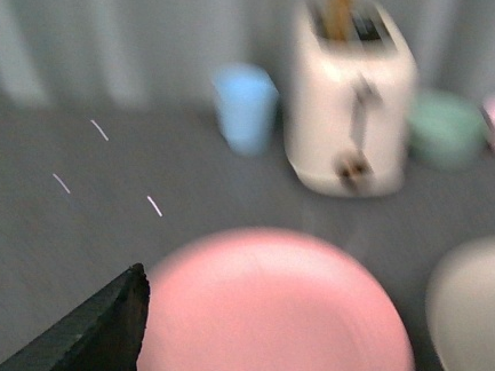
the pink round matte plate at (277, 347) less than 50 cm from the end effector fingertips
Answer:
Yes
